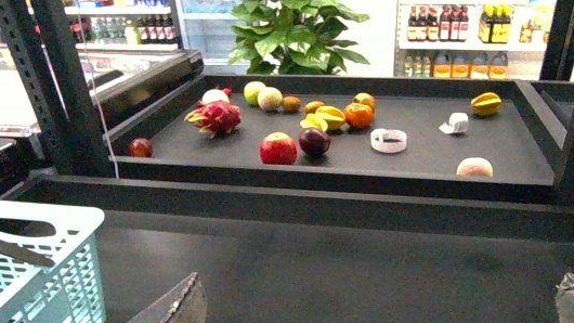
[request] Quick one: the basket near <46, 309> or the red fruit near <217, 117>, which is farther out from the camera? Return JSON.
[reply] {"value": "red fruit"}
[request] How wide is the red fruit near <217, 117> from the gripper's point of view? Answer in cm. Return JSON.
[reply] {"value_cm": 9.1}
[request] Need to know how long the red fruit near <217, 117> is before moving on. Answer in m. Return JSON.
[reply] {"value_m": 0.139}
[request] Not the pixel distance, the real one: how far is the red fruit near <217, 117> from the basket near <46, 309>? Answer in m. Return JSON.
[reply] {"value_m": 0.820}
